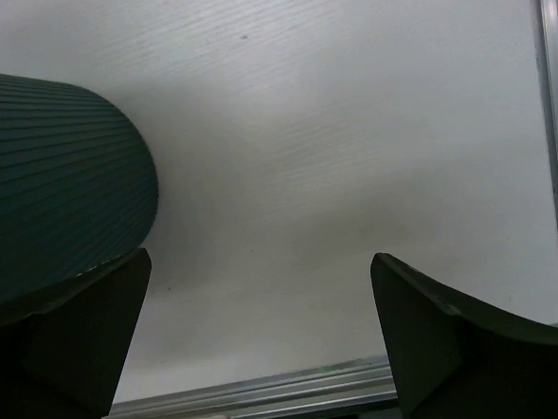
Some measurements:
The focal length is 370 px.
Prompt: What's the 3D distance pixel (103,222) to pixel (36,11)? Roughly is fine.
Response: I'd say 20 cm.

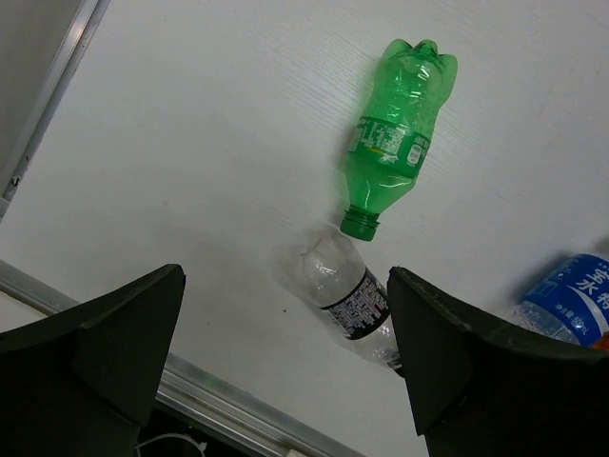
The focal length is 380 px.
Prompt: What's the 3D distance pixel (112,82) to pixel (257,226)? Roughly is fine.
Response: I'd say 18 cm.

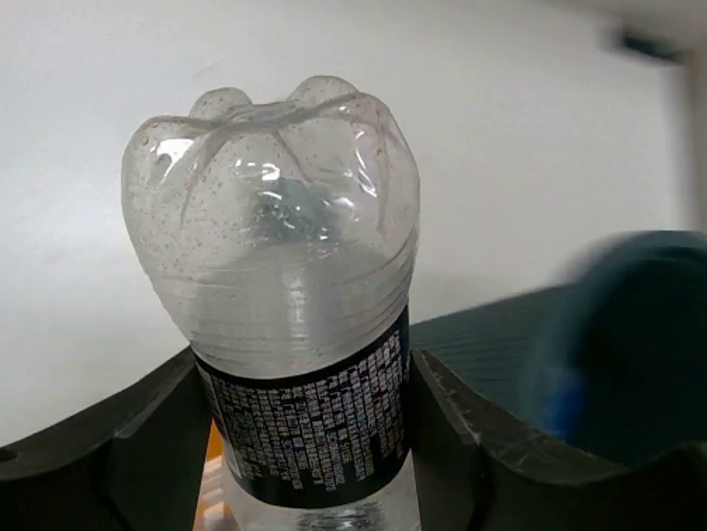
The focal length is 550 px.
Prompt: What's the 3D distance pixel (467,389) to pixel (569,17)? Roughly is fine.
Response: I'd say 65 cm.

